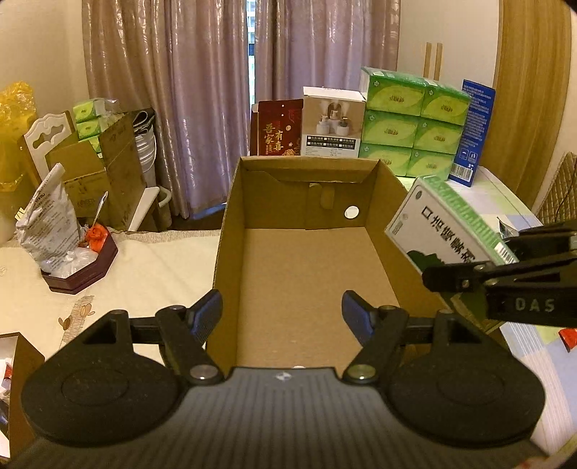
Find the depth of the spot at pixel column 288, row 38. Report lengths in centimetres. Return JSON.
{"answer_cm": 112.7}
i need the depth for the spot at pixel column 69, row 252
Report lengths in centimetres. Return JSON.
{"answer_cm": 62.6}
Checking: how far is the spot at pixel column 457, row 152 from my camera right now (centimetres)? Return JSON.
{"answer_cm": 56.8}
